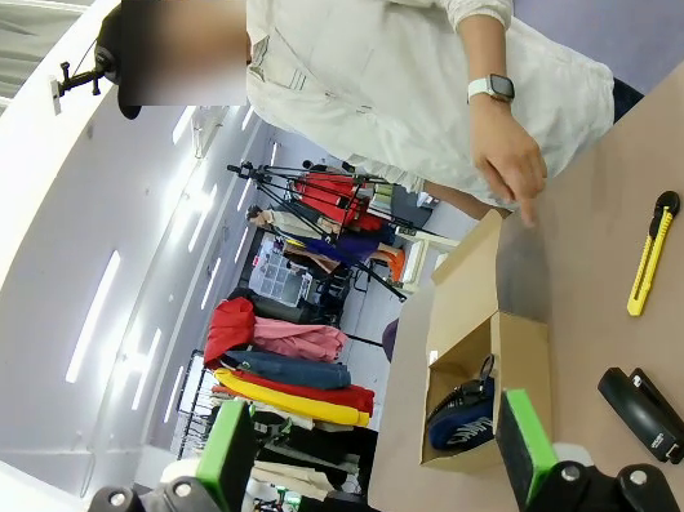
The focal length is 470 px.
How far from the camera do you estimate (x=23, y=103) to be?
6.563ft

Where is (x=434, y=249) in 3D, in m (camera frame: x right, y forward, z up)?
(0.646, 3.231, 0.047)

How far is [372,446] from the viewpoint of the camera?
2.15 metres

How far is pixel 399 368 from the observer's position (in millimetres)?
1228

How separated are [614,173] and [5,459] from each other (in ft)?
10.26

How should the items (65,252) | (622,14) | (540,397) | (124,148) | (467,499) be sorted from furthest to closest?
(124,148) > (65,252) > (622,14) > (467,499) > (540,397)

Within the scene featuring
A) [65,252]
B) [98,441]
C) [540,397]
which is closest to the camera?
[540,397]

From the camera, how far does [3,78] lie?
2153 millimetres

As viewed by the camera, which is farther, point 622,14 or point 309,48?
point 622,14

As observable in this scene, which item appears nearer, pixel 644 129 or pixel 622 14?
pixel 644 129

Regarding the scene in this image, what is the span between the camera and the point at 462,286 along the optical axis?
767mm

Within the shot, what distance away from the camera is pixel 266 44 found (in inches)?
27.02

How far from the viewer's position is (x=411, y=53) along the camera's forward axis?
0.67 meters

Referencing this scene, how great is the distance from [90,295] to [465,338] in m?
3.40

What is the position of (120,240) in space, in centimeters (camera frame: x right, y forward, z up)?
(-190.2, 371.1, 14.1)

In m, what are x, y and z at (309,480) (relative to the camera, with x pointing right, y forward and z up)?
(-0.170, 2.081, -1.084)

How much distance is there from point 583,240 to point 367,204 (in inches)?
139.28

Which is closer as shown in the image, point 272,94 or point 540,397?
point 540,397

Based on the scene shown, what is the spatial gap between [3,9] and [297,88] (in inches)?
124.09

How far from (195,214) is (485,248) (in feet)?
15.61

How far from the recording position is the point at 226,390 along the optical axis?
2132mm

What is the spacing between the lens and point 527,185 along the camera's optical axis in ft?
1.72

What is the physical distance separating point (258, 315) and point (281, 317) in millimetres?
124
